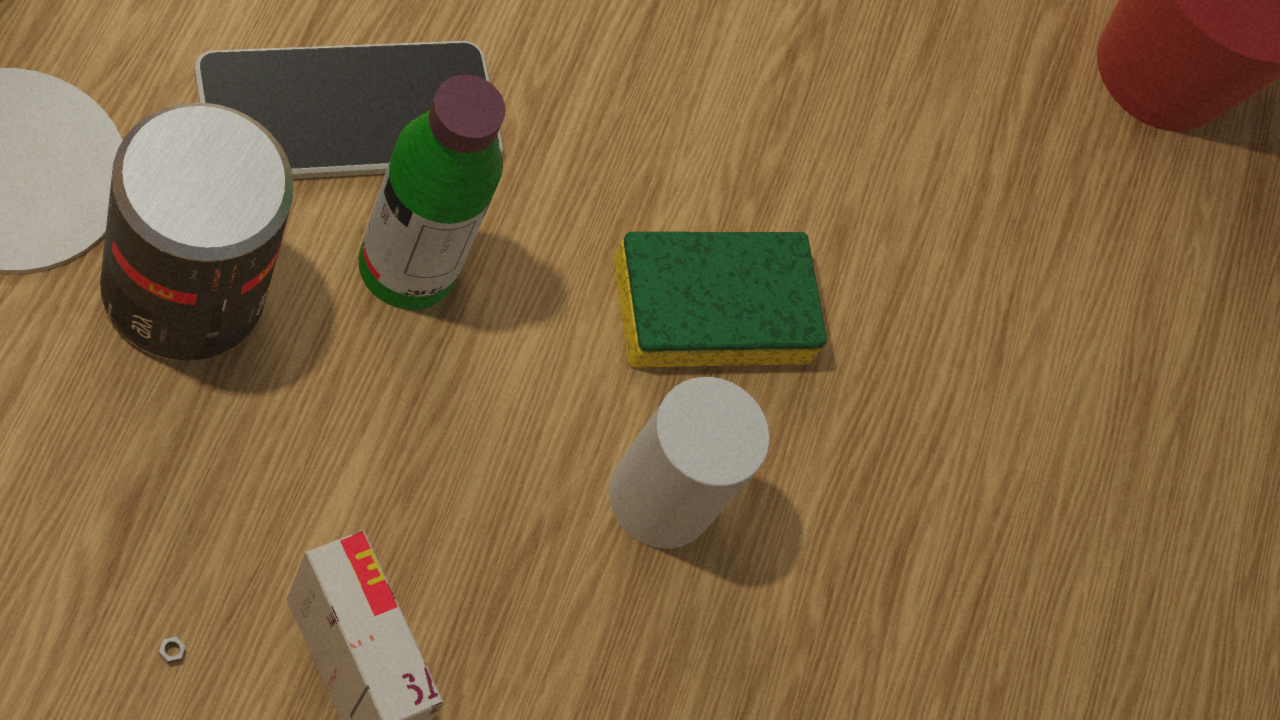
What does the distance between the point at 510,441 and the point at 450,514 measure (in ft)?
0.15

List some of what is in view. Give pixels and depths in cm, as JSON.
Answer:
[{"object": "can", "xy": [193, 230], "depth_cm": 88.2}, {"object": "nut", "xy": [171, 642], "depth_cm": 91.9}]

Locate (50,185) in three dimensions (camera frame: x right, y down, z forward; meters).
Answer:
(-0.269, -0.080, 0.988)

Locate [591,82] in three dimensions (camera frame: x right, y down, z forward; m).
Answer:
(-0.024, -0.140, 1.095)

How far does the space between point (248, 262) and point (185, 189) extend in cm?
3.9

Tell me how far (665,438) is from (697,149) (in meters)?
0.22

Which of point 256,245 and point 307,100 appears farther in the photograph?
point 307,100

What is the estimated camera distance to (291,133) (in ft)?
3.37

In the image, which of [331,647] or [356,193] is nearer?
[331,647]

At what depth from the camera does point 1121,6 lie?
3.779ft

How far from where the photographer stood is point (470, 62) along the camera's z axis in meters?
1.07

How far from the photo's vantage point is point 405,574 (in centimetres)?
96.3

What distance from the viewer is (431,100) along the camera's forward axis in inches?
41.57

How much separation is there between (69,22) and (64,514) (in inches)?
9.75

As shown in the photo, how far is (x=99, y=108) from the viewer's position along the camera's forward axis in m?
1.01

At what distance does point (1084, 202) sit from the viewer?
3.765ft

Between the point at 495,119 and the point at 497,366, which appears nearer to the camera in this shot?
the point at 495,119

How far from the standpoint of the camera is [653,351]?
102.1 cm
